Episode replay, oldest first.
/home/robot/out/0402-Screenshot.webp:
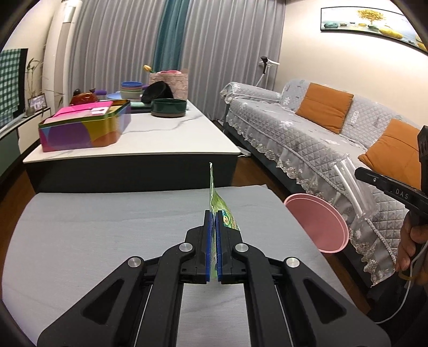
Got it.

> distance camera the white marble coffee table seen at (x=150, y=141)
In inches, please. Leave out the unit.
14.2
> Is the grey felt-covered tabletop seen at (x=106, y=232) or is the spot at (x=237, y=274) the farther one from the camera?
grey felt-covered tabletop seen at (x=106, y=232)
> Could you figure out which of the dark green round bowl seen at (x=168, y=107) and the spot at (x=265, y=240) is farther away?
dark green round bowl seen at (x=168, y=107)
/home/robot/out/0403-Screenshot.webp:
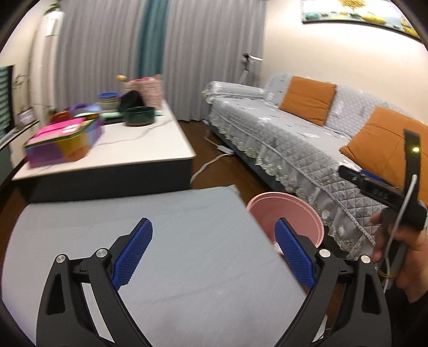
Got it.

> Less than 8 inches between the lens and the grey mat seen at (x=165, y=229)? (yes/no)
No.
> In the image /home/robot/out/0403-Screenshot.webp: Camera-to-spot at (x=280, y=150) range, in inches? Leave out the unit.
31.5
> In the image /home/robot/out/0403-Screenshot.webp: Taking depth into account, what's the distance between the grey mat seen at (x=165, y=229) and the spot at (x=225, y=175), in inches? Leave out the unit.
32.3
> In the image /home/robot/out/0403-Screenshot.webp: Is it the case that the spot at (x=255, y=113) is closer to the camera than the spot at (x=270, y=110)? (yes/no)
Yes.
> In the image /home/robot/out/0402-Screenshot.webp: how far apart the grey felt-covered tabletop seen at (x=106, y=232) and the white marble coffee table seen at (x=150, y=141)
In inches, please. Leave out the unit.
8.8
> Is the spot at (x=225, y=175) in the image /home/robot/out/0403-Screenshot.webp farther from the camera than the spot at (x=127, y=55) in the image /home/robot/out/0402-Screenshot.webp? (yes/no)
No.
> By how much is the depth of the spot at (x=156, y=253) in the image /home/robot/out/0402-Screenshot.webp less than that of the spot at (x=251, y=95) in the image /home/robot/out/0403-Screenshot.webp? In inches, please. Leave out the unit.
59.0
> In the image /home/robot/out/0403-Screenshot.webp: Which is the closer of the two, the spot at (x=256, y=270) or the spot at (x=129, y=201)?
spot at (x=256, y=270)
